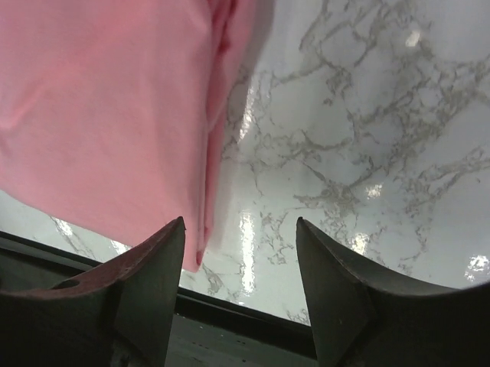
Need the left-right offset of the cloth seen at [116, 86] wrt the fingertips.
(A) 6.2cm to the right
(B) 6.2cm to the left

(B)

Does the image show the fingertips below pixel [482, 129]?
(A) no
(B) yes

(B)

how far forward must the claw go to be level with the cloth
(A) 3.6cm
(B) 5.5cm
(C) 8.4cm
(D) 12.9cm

(B)

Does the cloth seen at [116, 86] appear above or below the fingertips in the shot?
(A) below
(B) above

(B)

